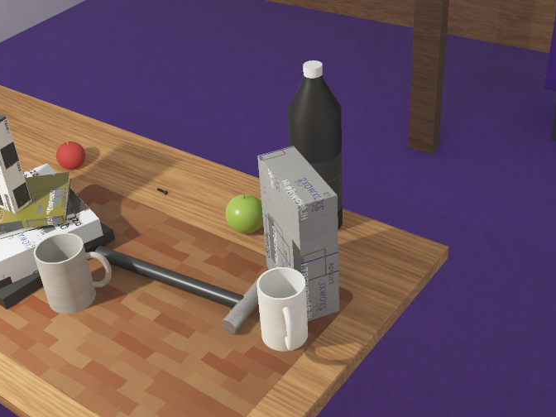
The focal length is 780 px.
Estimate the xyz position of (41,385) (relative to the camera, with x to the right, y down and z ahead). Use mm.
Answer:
(-348, 261, 1142)

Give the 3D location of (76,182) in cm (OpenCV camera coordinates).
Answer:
(-40.9, -5.3, 157.7)

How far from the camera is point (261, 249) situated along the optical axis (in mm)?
1370

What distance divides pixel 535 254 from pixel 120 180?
1.56 m

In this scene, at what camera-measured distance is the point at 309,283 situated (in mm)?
1175

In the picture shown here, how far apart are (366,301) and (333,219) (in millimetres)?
192

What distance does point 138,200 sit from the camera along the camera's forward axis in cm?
151.2

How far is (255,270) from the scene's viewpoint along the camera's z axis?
132.3 cm

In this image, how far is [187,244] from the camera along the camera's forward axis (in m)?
1.39

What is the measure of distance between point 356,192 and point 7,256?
183.6 cm

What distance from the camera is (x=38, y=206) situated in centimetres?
133.4

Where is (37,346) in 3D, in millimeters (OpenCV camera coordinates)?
(-374, 215, 1207)

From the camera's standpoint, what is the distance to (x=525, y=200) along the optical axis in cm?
284.3

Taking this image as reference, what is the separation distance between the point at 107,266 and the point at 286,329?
316 mm

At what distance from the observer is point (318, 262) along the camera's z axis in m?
1.16

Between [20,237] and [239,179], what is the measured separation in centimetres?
44.6

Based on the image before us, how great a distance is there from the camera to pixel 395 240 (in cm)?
137.0

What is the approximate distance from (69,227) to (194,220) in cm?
23.6
